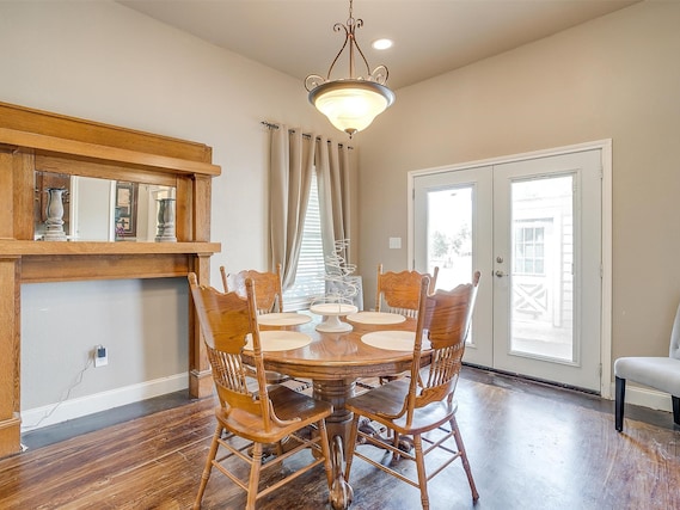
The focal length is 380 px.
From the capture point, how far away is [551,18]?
304 cm

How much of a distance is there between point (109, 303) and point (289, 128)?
7.76 ft

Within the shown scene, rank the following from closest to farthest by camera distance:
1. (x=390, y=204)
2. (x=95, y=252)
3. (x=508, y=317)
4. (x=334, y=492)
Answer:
(x=334, y=492)
(x=95, y=252)
(x=508, y=317)
(x=390, y=204)

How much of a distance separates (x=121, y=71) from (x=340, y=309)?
98.0 inches

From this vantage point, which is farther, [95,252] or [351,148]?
[351,148]

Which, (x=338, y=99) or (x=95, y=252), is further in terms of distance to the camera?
(x=95, y=252)

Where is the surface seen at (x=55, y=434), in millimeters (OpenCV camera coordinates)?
(-1836, 1157, 2478)

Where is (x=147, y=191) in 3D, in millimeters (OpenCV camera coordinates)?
(-1499, -495, 2984)

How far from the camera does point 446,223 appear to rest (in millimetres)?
4073

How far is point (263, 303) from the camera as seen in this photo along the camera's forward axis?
110 inches

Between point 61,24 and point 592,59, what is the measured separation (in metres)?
3.98

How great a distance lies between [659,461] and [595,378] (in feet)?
3.41

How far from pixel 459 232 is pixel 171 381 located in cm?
306

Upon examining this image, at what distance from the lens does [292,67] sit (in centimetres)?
388

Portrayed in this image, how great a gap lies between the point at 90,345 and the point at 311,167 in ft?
8.46

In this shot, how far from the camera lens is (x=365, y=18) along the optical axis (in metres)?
3.01

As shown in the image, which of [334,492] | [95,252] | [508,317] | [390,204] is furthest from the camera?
[390,204]

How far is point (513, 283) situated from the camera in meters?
3.56

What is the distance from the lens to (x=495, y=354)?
12.1 ft

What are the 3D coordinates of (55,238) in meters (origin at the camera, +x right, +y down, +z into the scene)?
(-1.86, -0.11, 2.51)

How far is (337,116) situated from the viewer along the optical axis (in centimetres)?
212

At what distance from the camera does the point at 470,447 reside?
7.60 ft
